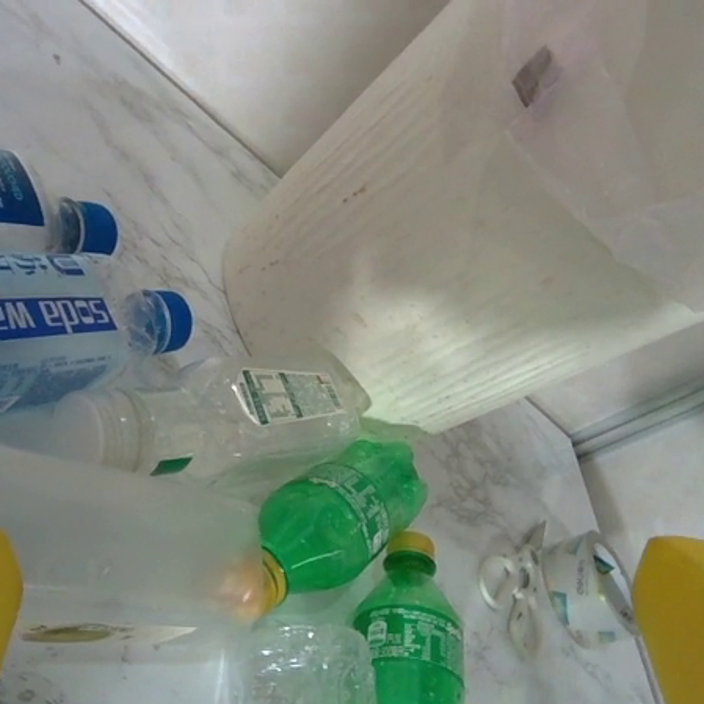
1. If the green bottle located at (326,521) had to go to where the white-capped bottle located at (243,424) is, what would the move be in the camera's left/right, up/down and forward/back directions? (in inches) Positive means right and down and forward. Answer in JSON.
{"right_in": -1.5, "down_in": -1.9, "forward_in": -0.5}
2. Is a finger opening of 1 inch wide enough for the green bottle located at (326,521)? Answer in JSON.
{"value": false}
